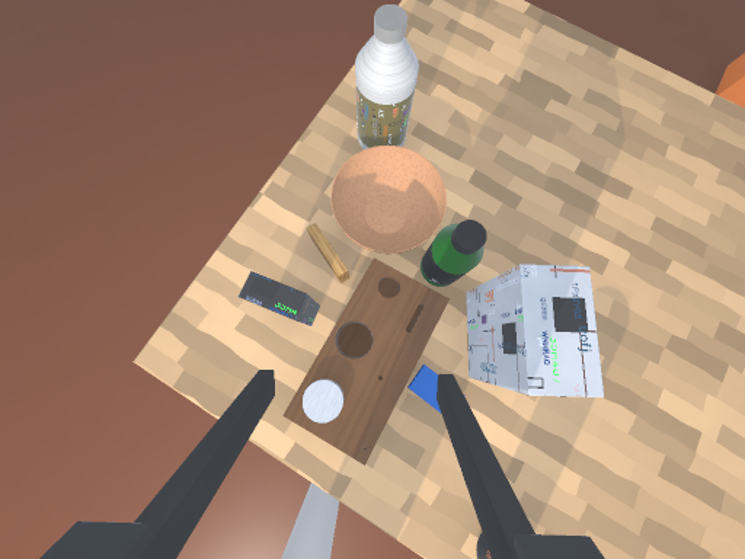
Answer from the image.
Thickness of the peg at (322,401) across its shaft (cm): 3.8 cm
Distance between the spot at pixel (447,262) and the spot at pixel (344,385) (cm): 15.8 cm
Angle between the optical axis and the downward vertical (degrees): 12°
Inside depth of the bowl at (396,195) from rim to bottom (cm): 4.9 cm
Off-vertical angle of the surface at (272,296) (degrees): 90°
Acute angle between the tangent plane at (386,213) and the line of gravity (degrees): 90°
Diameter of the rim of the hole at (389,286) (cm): 2.3 cm
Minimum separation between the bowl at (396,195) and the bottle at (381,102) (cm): 1.6 cm
